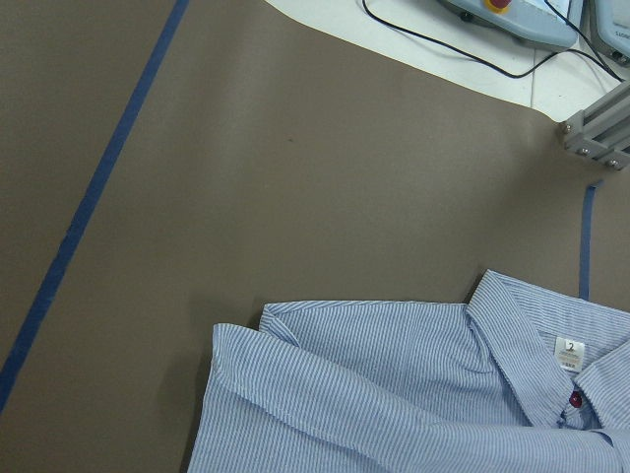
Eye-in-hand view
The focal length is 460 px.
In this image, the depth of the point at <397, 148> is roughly 39.0 cm.
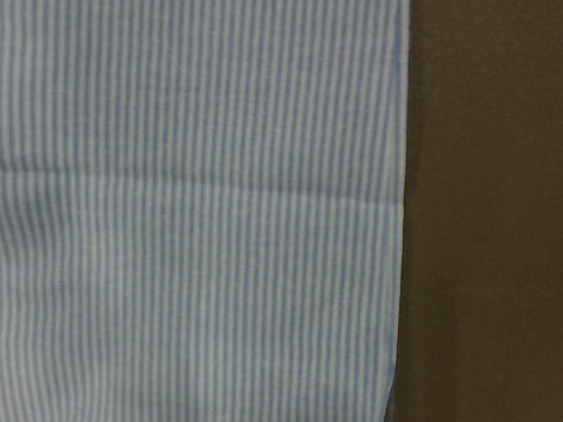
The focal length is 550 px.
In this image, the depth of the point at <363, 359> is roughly 14.9 cm.
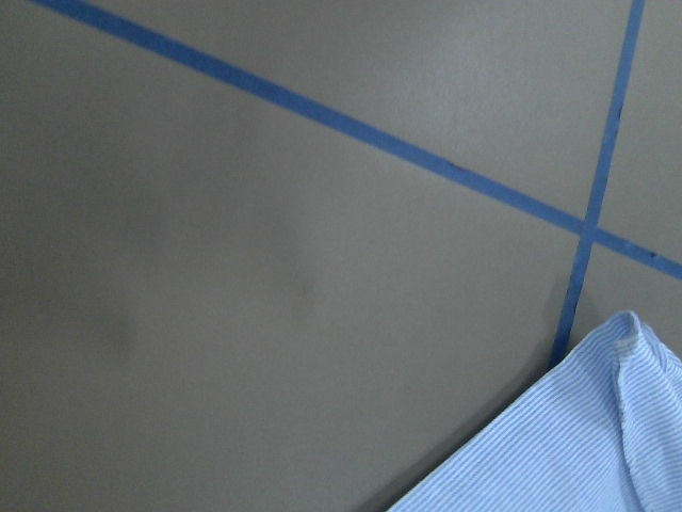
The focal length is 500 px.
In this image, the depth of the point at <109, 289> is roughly 21.5 cm.
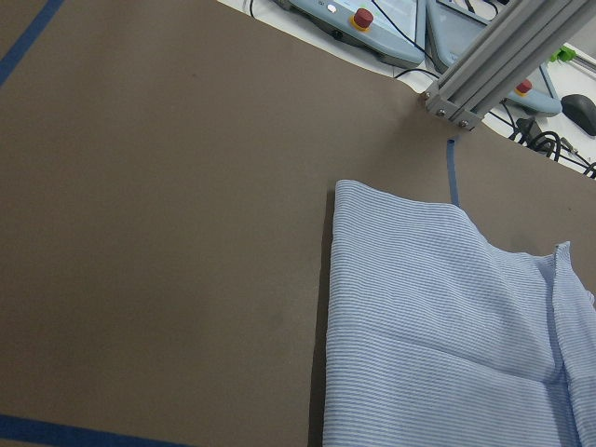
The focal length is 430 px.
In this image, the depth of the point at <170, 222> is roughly 29.5 cm.
